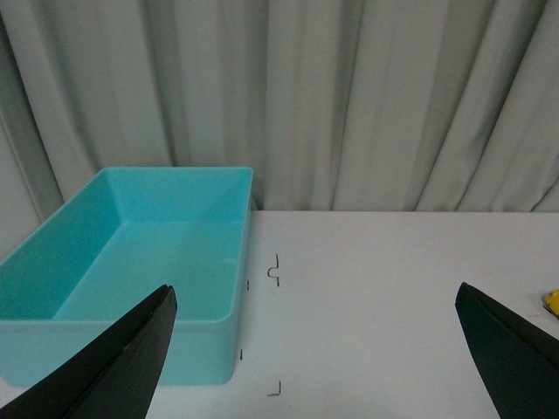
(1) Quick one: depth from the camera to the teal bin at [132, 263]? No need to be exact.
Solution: 50 cm
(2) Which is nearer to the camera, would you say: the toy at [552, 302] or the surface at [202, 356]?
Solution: The surface at [202, 356]
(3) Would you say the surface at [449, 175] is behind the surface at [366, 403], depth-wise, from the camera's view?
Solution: Yep
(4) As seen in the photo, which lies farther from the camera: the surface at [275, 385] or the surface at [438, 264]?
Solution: The surface at [438, 264]
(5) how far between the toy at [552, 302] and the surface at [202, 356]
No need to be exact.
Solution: 43 cm
